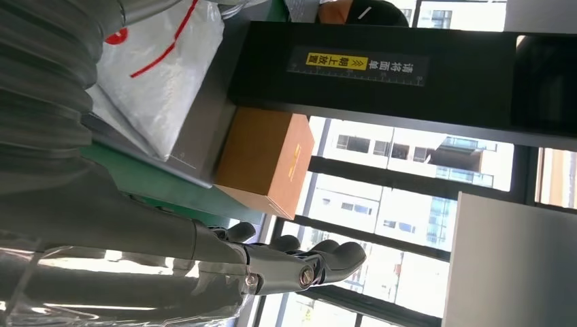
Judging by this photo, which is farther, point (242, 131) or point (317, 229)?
point (317, 229)

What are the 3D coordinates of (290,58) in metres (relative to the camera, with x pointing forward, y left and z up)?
(0.461, -0.004, 0.172)

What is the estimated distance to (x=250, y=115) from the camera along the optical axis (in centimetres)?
51.3

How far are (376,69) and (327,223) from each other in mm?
2026

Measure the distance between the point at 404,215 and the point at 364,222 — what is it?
306mm

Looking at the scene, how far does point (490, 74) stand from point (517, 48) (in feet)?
0.160

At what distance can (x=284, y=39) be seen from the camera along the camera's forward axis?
470mm

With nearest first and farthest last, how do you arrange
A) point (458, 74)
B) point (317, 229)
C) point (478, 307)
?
point (458, 74) < point (478, 307) < point (317, 229)

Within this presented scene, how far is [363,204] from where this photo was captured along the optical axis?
7.645ft

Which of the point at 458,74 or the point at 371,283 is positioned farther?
the point at 371,283

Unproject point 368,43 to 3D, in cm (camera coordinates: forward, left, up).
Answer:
(43.8, -12.2, 18.6)

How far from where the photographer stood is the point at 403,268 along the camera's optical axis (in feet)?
7.006

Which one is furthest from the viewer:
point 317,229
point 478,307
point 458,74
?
point 317,229

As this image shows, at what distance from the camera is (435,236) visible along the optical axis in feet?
7.055

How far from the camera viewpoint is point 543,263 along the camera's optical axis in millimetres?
1745

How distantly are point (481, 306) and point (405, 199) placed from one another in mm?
827

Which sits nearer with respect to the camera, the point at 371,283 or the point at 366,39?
the point at 366,39

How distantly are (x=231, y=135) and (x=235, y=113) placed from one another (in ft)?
0.126

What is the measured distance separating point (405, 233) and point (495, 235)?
0.564m

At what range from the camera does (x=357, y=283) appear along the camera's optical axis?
2180mm

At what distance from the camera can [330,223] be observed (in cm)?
235.1

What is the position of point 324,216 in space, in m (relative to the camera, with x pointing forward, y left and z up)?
(2.378, -0.298, -0.401)

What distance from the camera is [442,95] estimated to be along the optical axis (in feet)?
1.291
